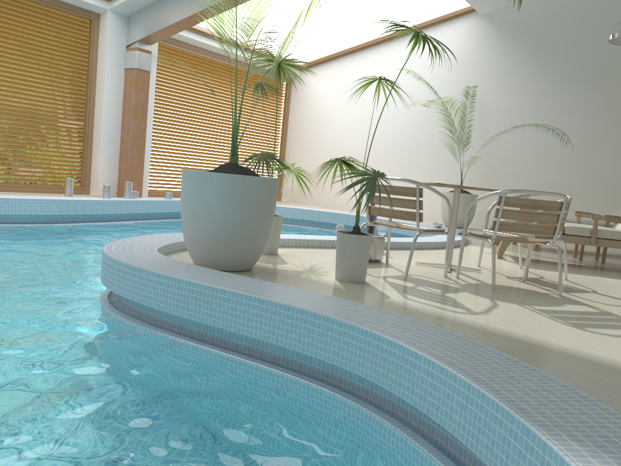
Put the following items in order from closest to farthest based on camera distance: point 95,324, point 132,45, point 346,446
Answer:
point 346,446
point 95,324
point 132,45

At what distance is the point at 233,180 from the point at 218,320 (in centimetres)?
103

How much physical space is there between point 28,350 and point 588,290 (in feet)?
13.0

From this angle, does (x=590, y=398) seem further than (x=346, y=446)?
No

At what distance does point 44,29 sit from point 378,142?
6817mm

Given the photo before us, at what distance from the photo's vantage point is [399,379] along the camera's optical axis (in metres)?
2.16

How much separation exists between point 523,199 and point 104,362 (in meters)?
2.95

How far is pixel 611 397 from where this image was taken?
79.5 inches

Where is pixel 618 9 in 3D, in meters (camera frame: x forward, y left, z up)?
(9.79, -5.33, 3.87)

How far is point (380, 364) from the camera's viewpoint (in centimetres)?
226

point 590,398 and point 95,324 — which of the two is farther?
point 95,324

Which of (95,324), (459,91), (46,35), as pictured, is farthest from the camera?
(459,91)

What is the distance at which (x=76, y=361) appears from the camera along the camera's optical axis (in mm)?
2574

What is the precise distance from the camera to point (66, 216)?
7.55 m

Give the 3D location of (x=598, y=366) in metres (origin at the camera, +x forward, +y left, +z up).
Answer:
(2.38, -1.22, -0.56)

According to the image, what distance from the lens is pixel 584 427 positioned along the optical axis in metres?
1.52

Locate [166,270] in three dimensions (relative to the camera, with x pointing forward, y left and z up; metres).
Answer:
(3.17, 0.81, -0.21)

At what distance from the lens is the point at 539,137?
34.7 ft

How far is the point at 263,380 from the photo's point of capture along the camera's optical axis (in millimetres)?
2560

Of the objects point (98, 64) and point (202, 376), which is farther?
point (98, 64)

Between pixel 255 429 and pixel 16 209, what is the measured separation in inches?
235

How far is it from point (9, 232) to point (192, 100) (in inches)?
238

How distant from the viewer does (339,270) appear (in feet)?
12.5
